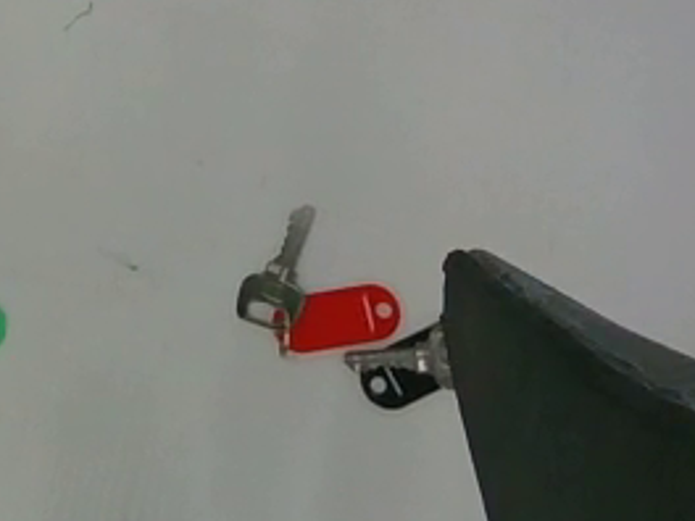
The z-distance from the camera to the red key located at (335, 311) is 39.7cm.
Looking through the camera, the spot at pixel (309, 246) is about 40.5cm away.
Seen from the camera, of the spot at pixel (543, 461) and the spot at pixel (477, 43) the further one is the spot at pixel (477, 43).
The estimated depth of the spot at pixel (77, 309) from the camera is 38.2cm.
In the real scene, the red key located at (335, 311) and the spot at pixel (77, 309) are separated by 9.7cm, point to point.
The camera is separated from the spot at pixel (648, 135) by 44.4cm.
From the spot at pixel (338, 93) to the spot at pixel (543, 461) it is 31.8cm.
